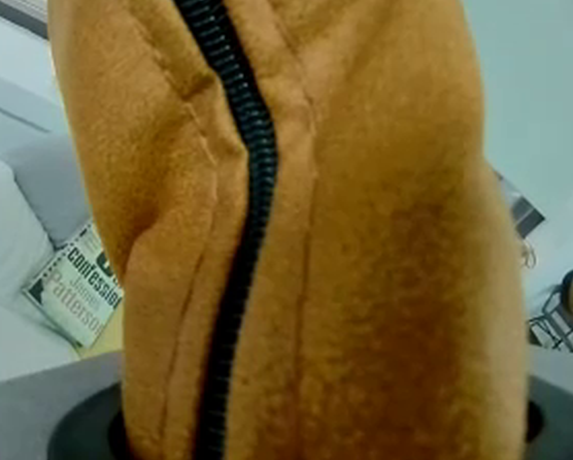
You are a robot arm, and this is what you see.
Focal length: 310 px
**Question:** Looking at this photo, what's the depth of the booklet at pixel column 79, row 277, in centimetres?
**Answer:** 58.4 cm, roughly.

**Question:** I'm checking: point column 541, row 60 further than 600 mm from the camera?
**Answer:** yes

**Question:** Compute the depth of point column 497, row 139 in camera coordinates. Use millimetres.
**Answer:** Somewhere near 1153 mm.

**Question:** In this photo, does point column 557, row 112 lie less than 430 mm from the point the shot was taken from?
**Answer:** no

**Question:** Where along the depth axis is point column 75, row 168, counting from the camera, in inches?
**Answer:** Its depth is about 24.4 in.

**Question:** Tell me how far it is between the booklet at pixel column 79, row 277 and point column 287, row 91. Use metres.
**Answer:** Straight line: 0.672 m.

